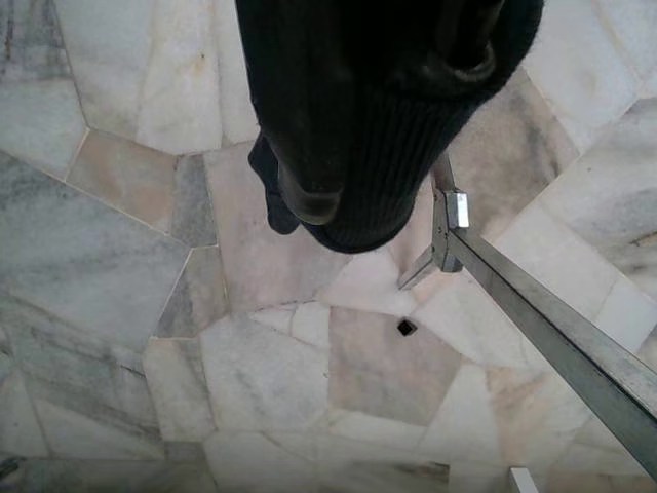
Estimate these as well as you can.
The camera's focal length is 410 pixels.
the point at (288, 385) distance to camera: 0.847m
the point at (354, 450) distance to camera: 0.909m
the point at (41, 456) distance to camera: 0.937m
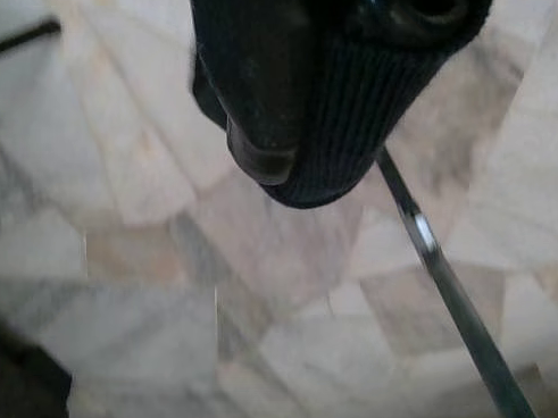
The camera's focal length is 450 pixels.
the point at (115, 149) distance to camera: 0.751m
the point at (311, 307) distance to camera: 0.907m
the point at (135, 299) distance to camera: 0.896m
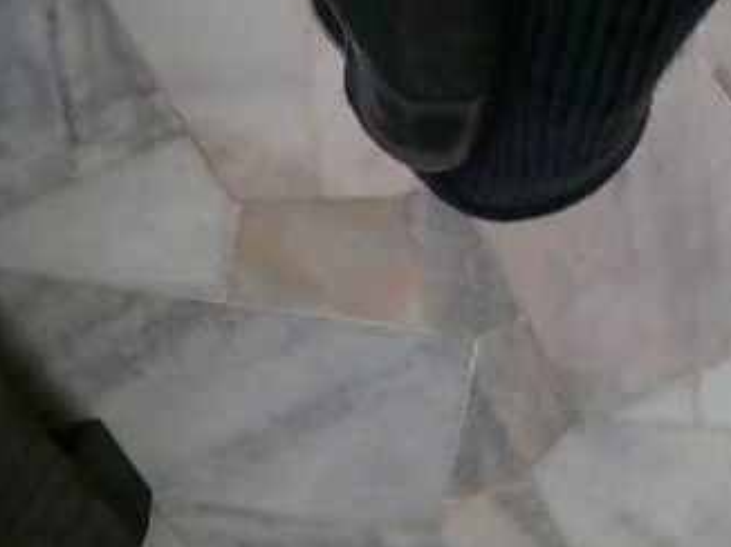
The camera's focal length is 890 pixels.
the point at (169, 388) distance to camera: 0.939m
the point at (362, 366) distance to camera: 0.893m
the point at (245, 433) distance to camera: 0.956m
